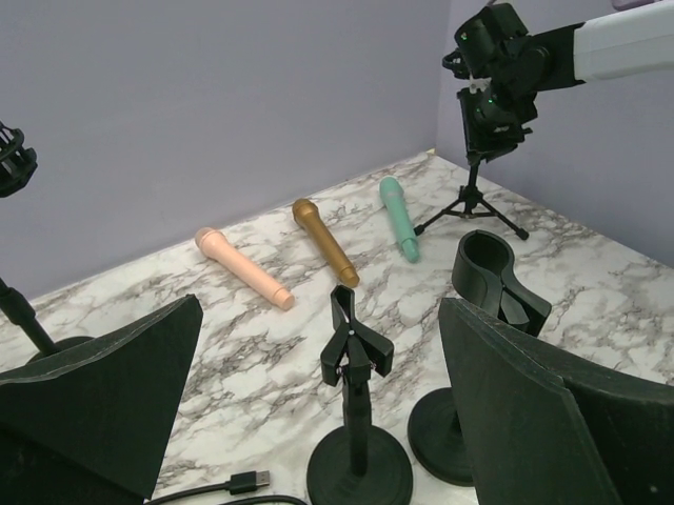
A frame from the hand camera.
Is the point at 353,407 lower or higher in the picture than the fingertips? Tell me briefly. In the picture, the point at 353,407 appears lower than the fingertips.
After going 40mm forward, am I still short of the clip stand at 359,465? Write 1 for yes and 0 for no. 0
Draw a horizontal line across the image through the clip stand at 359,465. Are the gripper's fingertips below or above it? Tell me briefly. In the image, the gripper's fingertips are above the clip stand at 359,465.
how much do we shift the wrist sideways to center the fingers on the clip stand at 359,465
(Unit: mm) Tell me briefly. Roughly 26mm to the right.
